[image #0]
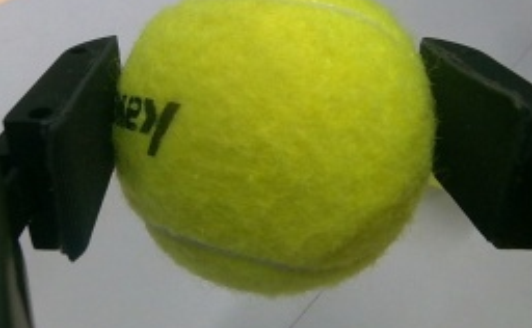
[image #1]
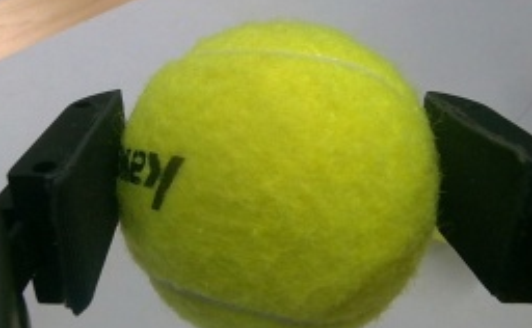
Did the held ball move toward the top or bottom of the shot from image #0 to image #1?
bottom
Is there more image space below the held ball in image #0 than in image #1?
yes
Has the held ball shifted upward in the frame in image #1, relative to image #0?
no
